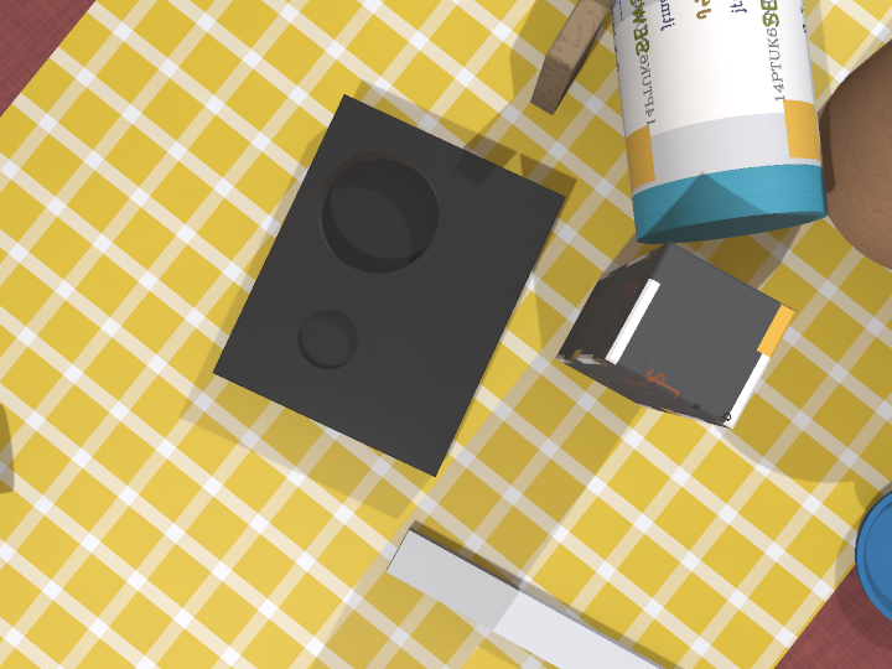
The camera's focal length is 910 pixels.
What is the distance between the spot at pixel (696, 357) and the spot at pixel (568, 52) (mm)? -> About 114 mm.
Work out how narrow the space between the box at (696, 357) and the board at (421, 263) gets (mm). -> About 23 mm.
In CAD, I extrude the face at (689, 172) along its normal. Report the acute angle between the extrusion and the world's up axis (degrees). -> About 38°.
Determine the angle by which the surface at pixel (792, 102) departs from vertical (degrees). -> About 61°.
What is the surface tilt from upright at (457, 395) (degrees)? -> About 90°.
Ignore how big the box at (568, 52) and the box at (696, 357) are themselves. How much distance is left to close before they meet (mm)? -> About 64 mm.
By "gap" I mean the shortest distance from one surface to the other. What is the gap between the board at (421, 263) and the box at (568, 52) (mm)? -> About 30 mm.
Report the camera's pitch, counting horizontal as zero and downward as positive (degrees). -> About 89°.
